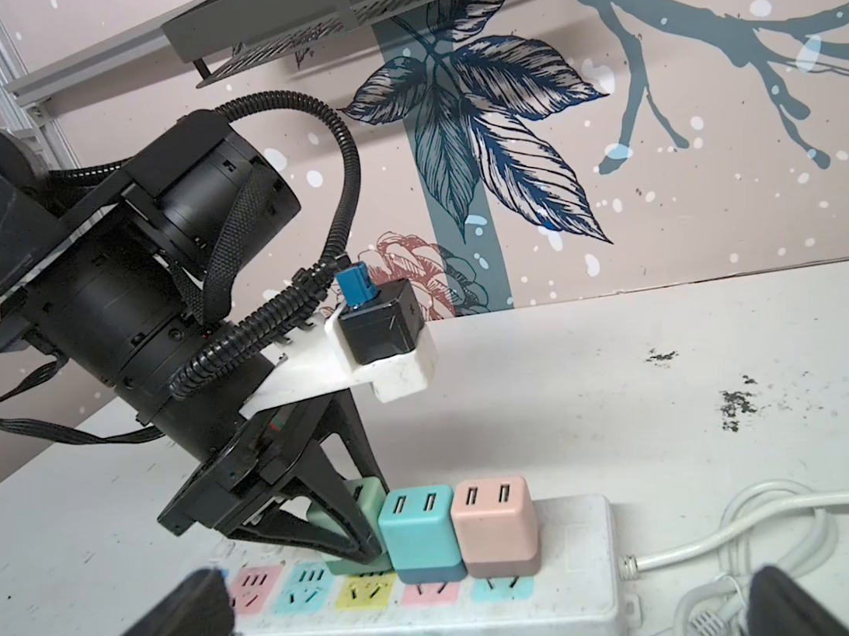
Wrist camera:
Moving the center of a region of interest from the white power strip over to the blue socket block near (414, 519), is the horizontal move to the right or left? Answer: Left.
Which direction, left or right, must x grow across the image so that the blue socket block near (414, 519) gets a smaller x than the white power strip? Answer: Right.
